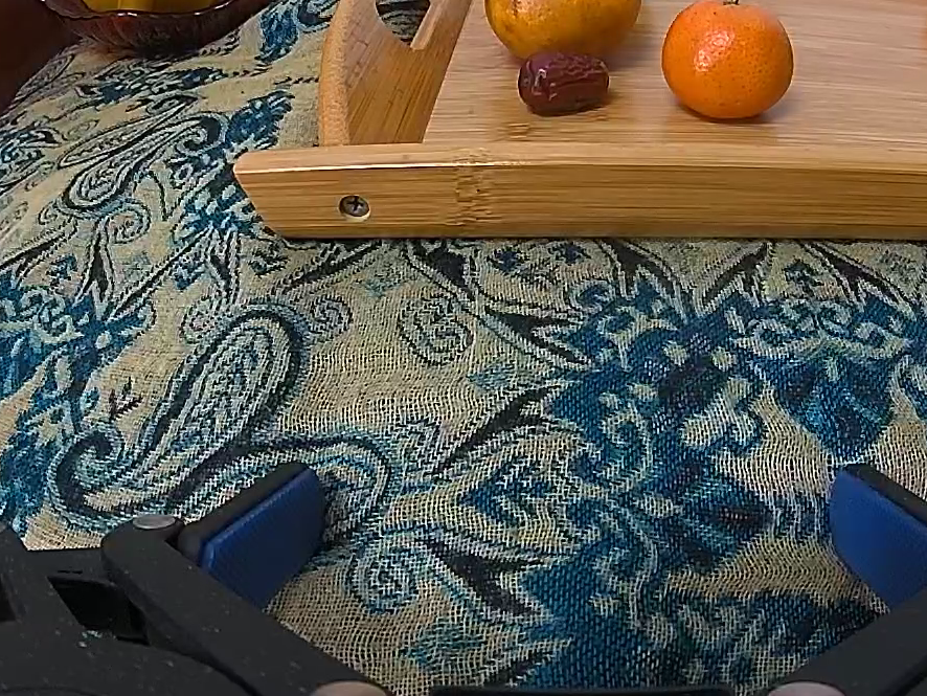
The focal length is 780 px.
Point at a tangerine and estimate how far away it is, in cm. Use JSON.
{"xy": [727, 54], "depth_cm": 22.7}
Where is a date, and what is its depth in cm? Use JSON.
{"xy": [559, 83], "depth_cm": 23.8}
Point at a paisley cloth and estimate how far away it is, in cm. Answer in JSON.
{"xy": [575, 456], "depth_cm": 15.6}
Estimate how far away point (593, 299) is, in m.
0.192
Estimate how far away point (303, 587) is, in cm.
13.3
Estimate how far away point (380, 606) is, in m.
0.131
